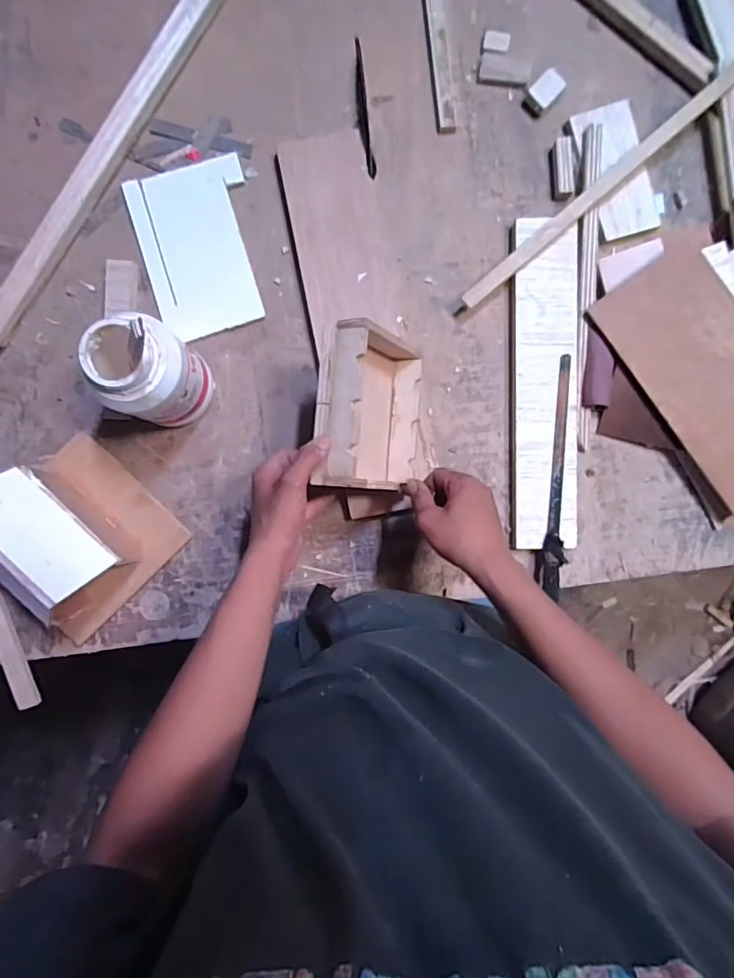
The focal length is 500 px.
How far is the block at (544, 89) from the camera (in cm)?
60.0
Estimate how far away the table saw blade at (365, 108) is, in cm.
60.2
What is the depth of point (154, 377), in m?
0.485
